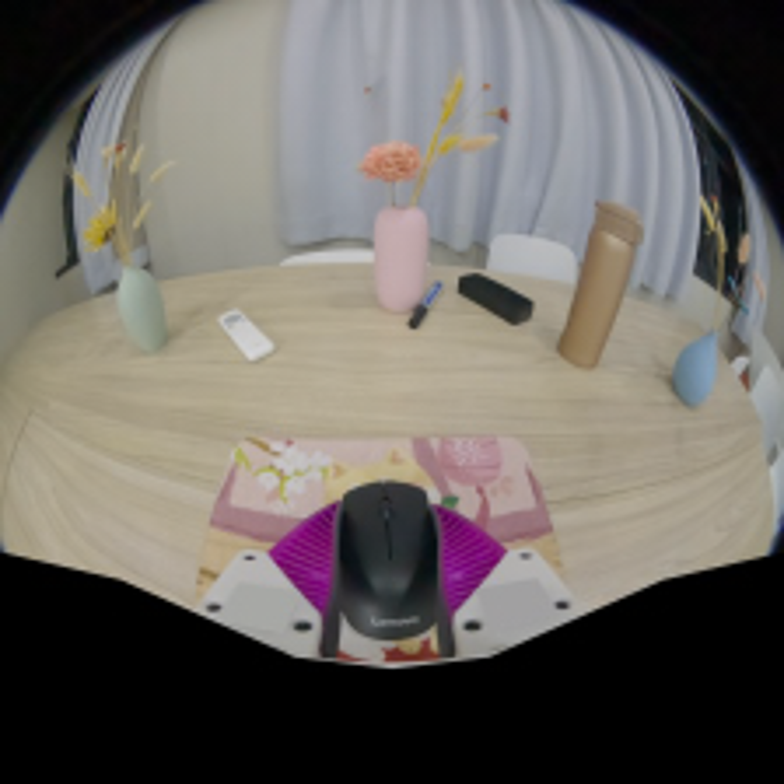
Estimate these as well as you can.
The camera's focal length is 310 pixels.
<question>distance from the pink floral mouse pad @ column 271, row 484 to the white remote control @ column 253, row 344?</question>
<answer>7.7 in</answer>
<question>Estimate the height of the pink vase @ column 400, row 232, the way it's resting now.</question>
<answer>5.6 in</answer>
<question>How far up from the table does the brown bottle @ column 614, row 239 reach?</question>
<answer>8.1 in</answer>
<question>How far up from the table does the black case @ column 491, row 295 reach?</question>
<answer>1.3 in</answer>
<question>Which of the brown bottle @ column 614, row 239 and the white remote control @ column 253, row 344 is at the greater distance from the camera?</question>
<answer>the white remote control</answer>
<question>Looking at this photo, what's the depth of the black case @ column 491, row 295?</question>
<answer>16.7 in</answer>
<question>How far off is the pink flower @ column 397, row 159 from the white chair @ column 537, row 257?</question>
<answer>31.1 in</answer>
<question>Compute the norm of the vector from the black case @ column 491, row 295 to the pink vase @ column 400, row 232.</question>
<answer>6.7 in</answer>
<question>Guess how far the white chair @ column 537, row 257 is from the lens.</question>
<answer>33.7 in</answer>
